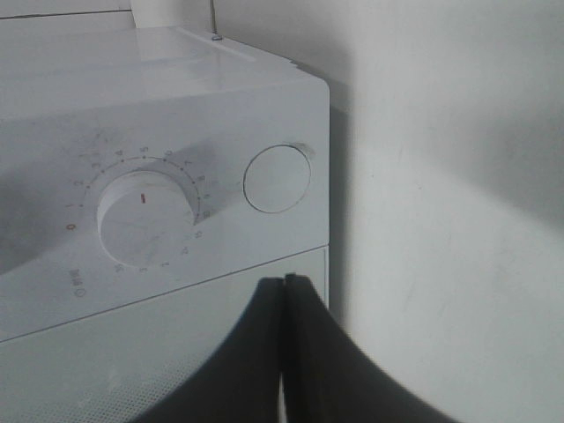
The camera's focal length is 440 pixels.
Determine whether the door at column 106, row 371 is positioned at a distance of less than 10 centimetres from the camera.
=> No.
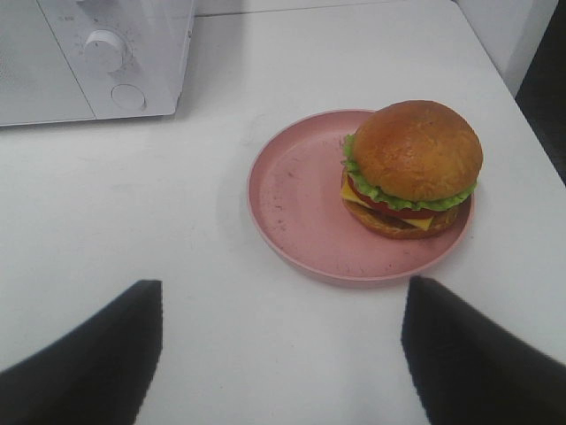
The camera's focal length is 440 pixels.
Determine whether the pink plate at column 302, row 204 is positioned at a distance of less than 100 centimetres from the camera.
=> Yes.
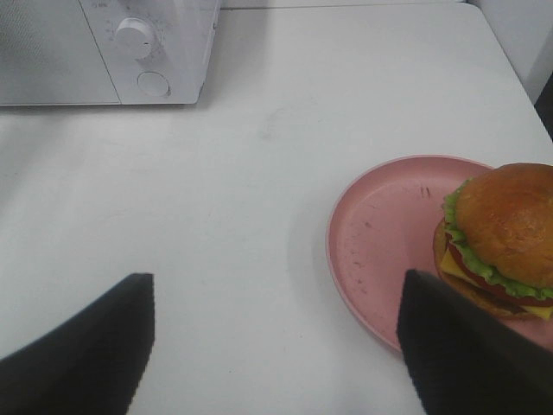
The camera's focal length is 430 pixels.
Determine whether the burger at column 506, row 233 is positioned at a distance of less than 15 centimetres from the camera.
=> No.
